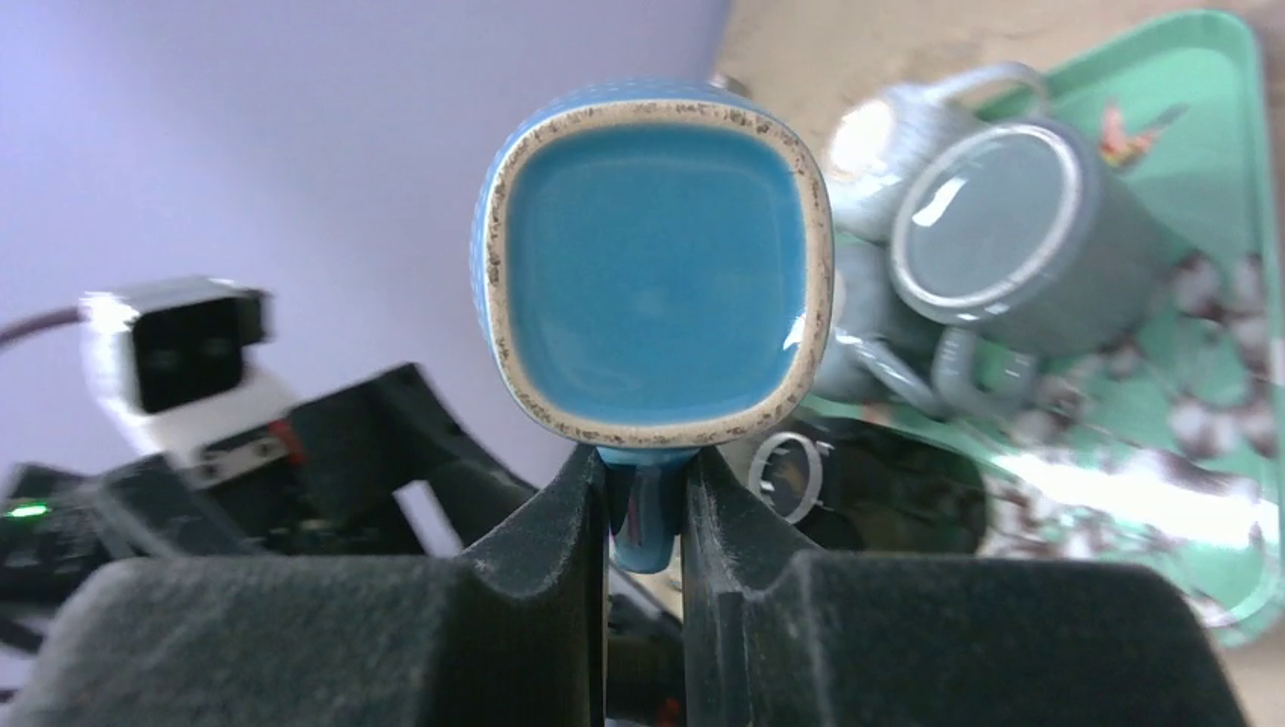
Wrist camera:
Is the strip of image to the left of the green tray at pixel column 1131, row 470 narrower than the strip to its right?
no
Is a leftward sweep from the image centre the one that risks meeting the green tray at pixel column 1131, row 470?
no
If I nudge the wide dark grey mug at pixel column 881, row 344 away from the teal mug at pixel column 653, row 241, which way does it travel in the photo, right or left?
right
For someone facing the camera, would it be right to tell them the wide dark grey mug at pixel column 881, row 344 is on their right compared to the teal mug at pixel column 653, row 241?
no
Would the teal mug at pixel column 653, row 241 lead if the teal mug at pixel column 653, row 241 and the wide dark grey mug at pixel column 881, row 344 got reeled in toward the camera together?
yes
